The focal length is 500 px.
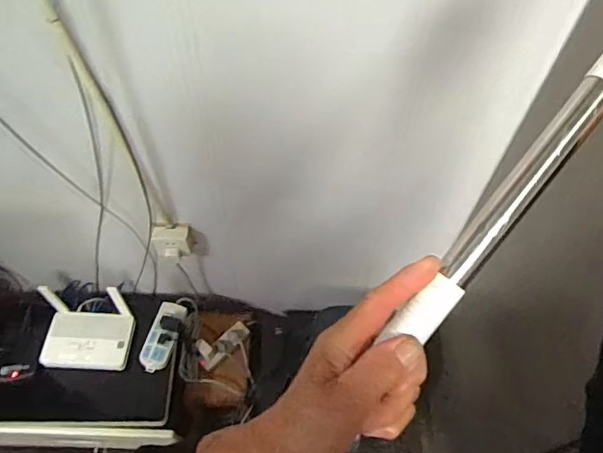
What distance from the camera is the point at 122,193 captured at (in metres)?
1.140

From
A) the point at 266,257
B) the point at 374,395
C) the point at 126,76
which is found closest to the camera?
the point at 374,395

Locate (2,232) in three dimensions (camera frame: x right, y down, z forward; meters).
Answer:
(-0.809, 0.016, 1.346)

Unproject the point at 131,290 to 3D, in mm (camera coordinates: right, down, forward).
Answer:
(-506, 191, 1487)

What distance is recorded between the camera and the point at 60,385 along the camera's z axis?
4.664 ft

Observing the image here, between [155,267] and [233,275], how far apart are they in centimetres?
22.4

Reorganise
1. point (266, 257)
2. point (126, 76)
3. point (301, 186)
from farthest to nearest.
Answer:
point (266, 257), point (301, 186), point (126, 76)

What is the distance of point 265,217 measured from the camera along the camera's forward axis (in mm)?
1316

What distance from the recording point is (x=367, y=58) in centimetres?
94.7

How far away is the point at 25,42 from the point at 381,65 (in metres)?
0.695

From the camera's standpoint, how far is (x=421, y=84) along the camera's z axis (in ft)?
3.165

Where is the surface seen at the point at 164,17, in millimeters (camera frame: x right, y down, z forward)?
(-216, -330, 786)

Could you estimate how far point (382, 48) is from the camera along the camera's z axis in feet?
3.034

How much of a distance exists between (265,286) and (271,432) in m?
1.178

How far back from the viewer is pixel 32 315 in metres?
1.340

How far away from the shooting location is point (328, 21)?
89.1cm

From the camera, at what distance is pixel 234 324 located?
153.8 centimetres

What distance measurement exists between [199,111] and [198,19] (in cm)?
21.7

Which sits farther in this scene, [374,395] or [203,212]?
[203,212]

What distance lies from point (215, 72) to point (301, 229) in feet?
1.776

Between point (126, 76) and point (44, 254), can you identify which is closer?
point (126, 76)

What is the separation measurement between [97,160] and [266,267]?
1.908 ft

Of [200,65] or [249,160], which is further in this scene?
[249,160]
